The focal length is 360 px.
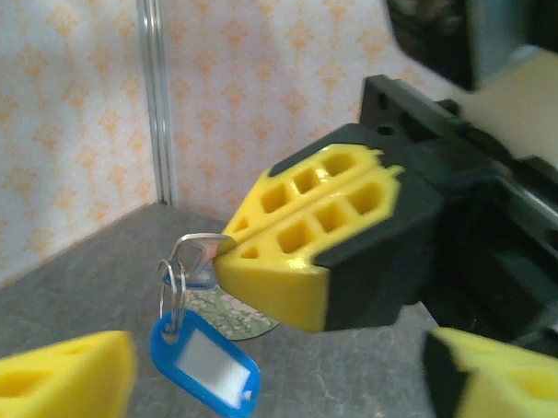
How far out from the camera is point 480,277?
120mm

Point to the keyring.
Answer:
(205, 365)

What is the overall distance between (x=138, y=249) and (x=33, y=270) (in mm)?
186

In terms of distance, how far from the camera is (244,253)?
11.4 cm

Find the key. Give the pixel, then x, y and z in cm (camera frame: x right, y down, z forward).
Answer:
(199, 242), at (-2.5, 1.0, 11.1)

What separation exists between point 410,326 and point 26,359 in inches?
23.48

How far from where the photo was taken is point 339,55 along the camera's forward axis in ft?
2.255

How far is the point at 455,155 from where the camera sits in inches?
4.32

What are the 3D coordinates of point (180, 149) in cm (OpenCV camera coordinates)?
(-24.9, -15.1, 91.6)

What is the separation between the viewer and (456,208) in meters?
0.113

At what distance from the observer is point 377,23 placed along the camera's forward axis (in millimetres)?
643

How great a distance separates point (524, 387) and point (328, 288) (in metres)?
0.050

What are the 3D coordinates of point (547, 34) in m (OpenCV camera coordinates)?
(0.058, -0.038, 0.080)

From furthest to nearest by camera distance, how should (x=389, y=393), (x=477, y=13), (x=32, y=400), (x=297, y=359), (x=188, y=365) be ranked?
1. (x=297, y=359)
2. (x=389, y=393)
3. (x=188, y=365)
4. (x=477, y=13)
5. (x=32, y=400)

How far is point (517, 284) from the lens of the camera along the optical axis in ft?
0.348

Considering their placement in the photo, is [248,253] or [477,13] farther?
[248,253]

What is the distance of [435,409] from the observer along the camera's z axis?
8.8cm

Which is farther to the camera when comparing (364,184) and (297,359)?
(297,359)

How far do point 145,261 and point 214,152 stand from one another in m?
0.319
